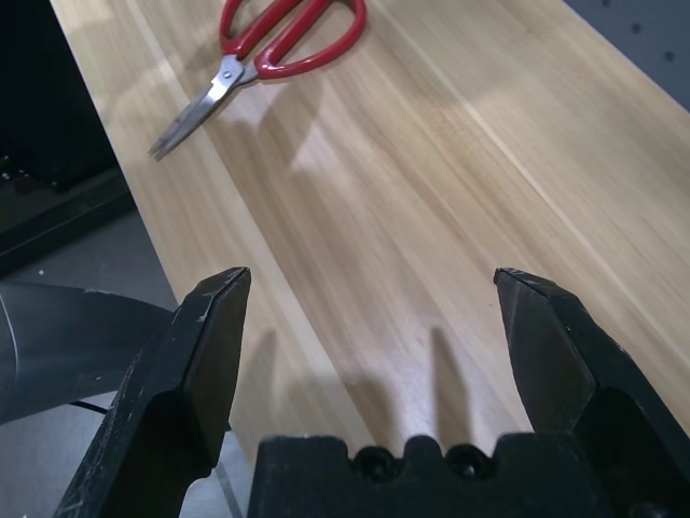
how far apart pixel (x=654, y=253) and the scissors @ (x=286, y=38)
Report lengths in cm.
24.0
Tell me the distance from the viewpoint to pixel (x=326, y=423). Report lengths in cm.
18.7
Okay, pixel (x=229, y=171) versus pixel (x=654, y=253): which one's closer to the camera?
pixel (x=654, y=253)
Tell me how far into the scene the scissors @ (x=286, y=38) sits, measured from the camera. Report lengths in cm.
27.2
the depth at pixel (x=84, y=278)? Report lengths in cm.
88.5
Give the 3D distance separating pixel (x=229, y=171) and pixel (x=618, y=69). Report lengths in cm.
23.2
